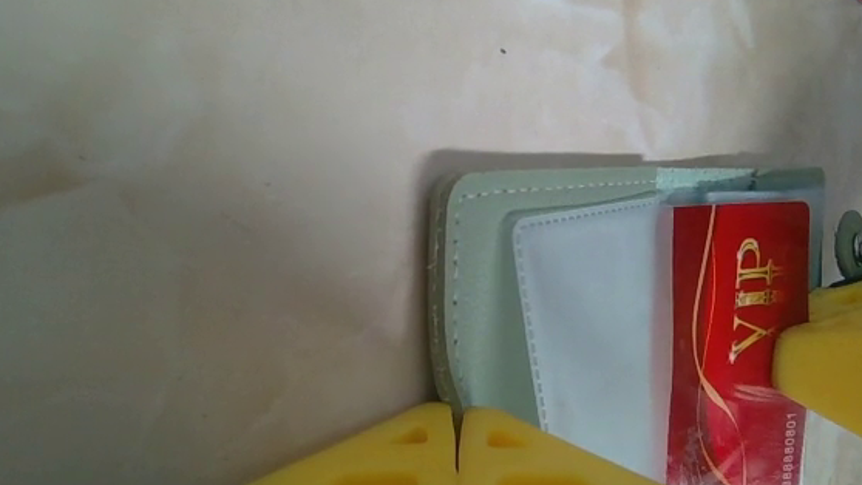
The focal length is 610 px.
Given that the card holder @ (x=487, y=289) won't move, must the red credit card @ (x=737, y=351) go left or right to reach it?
left

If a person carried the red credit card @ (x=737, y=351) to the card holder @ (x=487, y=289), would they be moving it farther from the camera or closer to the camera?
closer

